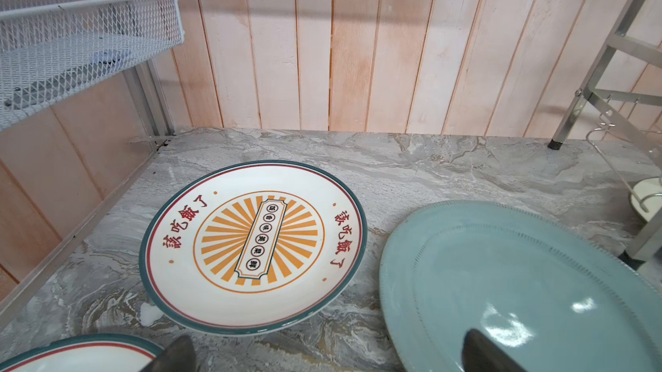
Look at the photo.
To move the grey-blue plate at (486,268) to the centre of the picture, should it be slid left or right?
left
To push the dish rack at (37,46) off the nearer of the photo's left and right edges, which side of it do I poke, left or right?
right
